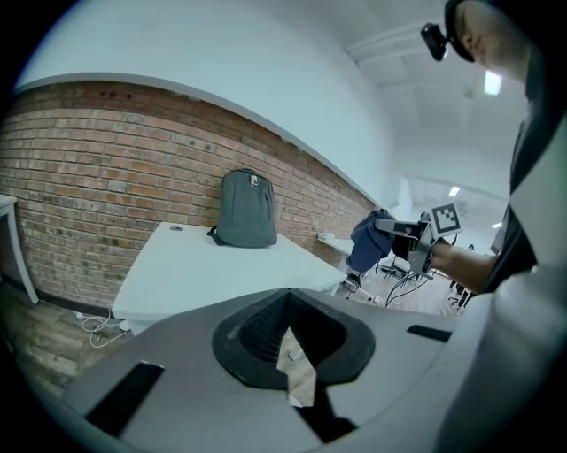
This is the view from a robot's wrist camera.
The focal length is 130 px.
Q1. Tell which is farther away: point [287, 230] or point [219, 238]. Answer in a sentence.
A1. Comparing how far point [287, 230] and point [219, 238] are from the camera, the farther is point [287, 230].

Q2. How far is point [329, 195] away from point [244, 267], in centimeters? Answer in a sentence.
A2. The real-world distance between point [329, 195] and point [244, 267] is approximately 108.7cm.

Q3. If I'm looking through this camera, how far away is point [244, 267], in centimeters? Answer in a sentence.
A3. The camera sees point [244, 267] at a depth of 44.6cm.

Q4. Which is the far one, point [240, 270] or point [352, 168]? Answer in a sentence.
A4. Between point [240, 270] and point [352, 168], the more distant from the lens is point [352, 168].

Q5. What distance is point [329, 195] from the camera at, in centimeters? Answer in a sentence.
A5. Point [329, 195] has a depth from the camera of 125.9cm.

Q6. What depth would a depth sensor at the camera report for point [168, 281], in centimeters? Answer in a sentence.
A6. The depth of point [168, 281] is 25.5cm.

